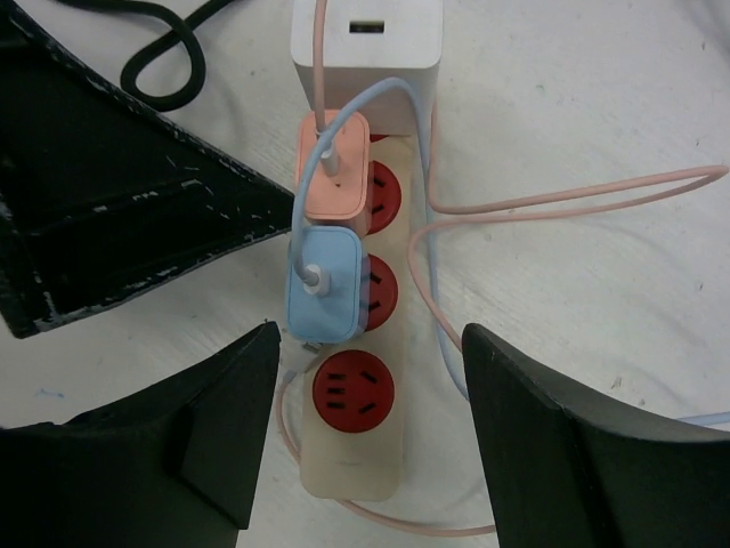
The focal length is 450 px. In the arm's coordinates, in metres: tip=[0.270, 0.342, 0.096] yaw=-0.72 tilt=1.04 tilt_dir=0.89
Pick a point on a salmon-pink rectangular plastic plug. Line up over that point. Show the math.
Salmon-pink rectangular plastic plug: at (340, 199)
Going straight down, the gripper lands at: (379, 339)
Gap right in the image ≈ -0.012 m
Gap up in the image ≈ 0.050 m
Image right, in the arm's axes = (cos(yaw), sin(yaw)) = (cos(-0.72), sin(-0.72)) = (0.752, -0.659)
Image up, in the arm's axes = (-sin(yaw), cos(yaw)) = (0.659, 0.752)
Move = gap right × image right + gap up × image up = -0.012 × (0.752, -0.659) + 0.050 × (0.659, 0.752) = (0.024, 0.046) m
Goal = tip + move = (0.270, 0.342) + (0.024, 0.046) = (0.294, 0.388) m
Distance to move = √(0.024² + 0.046²) = 0.052 m
Lined up to begin with (within 0.02 m)? 0.052 ≥ 0.02, so no
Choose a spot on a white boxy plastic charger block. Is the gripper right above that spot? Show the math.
White boxy plastic charger block: at (376, 39)
Going straight down, the gripper lands at: (379, 339)
Gap right in the image ≈ 0.003 m
Gap up in the image ≈ 0.103 m
Image right, in the arm's axes = (cos(yaw), sin(yaw)) = (cos(-0.72), sin(-0.72)) = (0.752, -0.659)
Image up, in the arm's axes = (-sin(yaw), cos(yaw)) = (0.659, 0.752)
Move = gap right × image right + gap up × image up = 0.003 × (0.752, -0.659) + 0.103 × (0.659, 0.752) = (0.070, 0.075) m
Goal = tip + move = (0.270, 0.342) + (0.070, 0.075) = (0.340, 0.417) m
Distance to move = √(0.070² + 0.075²) = 0.103 m
Lined up (within 0.02 m)? 0.103 ≥ 0.02, so no
